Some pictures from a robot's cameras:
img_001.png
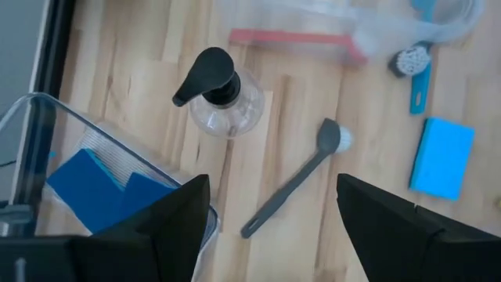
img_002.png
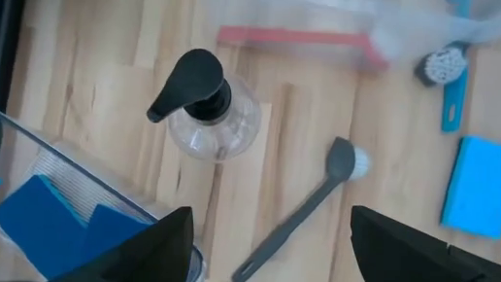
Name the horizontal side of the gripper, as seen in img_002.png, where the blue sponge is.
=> right
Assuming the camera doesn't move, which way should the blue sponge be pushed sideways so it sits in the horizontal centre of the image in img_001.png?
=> left
